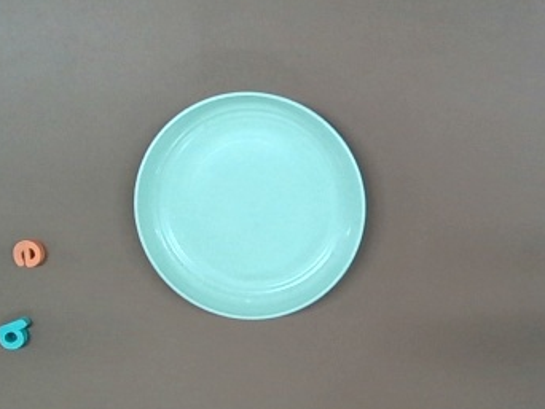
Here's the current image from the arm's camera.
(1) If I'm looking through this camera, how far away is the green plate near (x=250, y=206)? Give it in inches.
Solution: 21.8 inches
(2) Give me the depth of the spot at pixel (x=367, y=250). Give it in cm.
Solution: 55.3 centimetres
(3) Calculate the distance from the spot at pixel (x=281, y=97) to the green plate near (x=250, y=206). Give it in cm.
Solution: 10.0 centimetres
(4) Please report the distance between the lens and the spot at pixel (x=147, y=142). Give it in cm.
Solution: 55.8 centimetres
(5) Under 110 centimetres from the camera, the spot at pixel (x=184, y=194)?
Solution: Yes
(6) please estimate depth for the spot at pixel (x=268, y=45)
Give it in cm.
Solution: 53.6 centimetres
